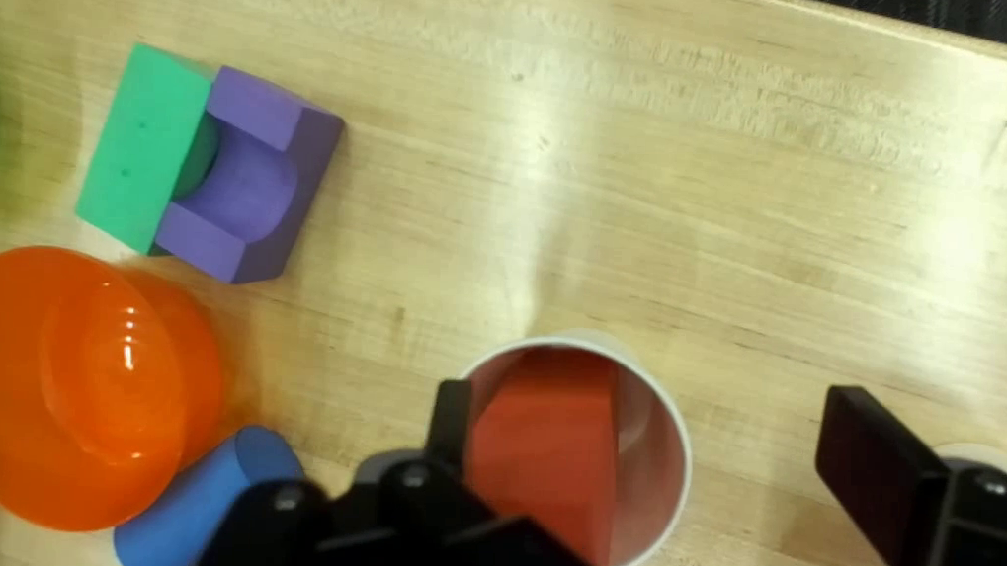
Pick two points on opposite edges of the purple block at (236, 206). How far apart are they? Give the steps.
Real size ≈ 7.7 cm
Opposite edges: (209, 274), (284, 90)
Size in the image = √((284 − 209)² + (274 − 90)²) = 199 px
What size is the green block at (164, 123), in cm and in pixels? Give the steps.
Real size ≈ 7.6 cm
Opposite edges: (122, 241), (188, 60)
Size in the image = √((188 − 122)² + (241 − 60)²) = 193 px
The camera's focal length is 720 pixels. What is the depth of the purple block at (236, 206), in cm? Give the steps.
Distance from the camera = focal length × real size / size in the image = 720 × 7.7 / 199 = 27.9 cm
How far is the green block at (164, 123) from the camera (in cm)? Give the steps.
Distance from the camera = focal length × real size / size in the image = 720 × 7.6 / 193 = 28.4 cm
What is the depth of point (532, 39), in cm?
28.8
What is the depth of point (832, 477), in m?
0.16
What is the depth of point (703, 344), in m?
0.29
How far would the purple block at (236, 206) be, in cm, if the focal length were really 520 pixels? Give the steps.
Distance from the camera = focal length × real size / size in the image = 520 × 7.7 / 199 = 20.1 cm
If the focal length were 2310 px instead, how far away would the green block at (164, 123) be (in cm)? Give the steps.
Distance from the camera = focal length × real size / size in the image = 2310 × 7.6 / 193 = 91.0 cm
